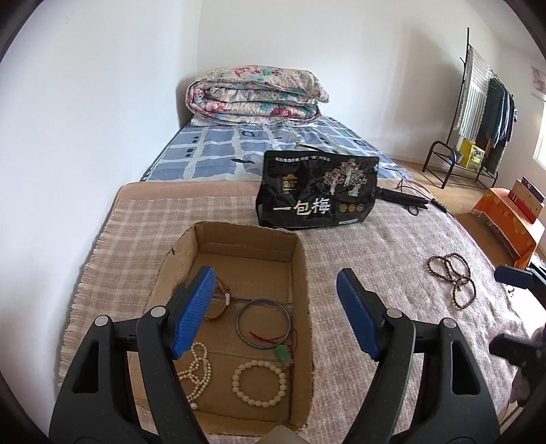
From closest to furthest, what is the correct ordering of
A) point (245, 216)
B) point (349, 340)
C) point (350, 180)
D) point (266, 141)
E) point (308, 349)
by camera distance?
point (308, 349)
point (349, 340)
point (350, 180)
point (245, 216)
point (266, 141)

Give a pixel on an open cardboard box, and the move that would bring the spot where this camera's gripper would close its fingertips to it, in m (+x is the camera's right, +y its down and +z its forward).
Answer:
[302, 269], offset (0.036, 0.034, 0.128)

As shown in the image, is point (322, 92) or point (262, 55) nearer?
point (322, 92)

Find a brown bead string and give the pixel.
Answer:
(453, 278)

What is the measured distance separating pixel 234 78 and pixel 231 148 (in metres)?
0.407

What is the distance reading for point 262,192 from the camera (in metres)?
0.340

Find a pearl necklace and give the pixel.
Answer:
[197,369]

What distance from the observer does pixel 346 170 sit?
1.175 ft

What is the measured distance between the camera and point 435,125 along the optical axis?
1.590 m

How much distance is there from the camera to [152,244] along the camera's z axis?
326 mm

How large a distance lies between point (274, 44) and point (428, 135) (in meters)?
1.768

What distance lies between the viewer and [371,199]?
0.393 m

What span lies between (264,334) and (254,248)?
13.0cm

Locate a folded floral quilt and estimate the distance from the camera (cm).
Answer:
[255, 96], 92.6 cm

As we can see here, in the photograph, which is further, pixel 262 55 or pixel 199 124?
pixel 262 55

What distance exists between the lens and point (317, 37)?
42.83 inches

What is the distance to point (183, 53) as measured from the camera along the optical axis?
30.74 inches

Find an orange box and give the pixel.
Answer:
(508, 222)

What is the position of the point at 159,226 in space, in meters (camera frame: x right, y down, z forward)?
(-0.220, 0.021, 0.363)

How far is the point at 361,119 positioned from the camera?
1550mm

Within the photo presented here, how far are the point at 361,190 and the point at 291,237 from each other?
0.623ft

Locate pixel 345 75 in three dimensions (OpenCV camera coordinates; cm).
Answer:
(55.9, -107.8, 130.1)

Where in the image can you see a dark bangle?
(263, 322)
